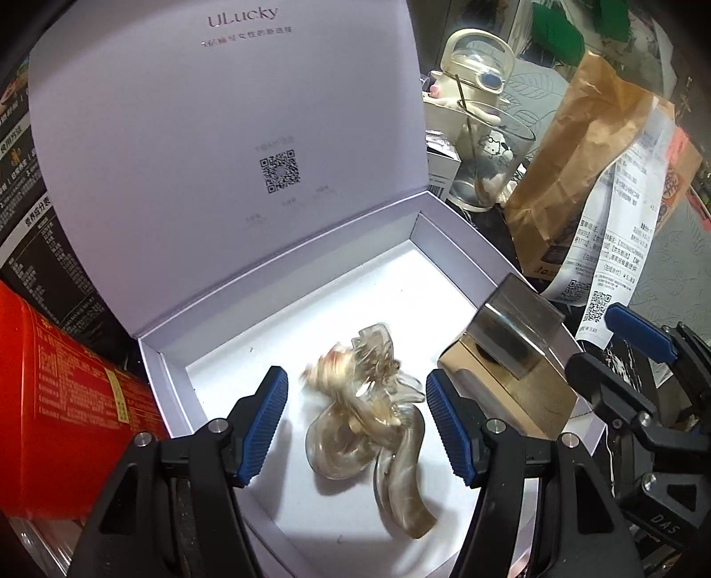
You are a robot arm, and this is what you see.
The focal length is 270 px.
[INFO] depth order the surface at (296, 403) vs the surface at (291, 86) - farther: The surface at (296, 403).
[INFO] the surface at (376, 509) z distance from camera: 0.130 metres.
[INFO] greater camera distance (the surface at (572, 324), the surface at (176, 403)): The surface at (572, 324).
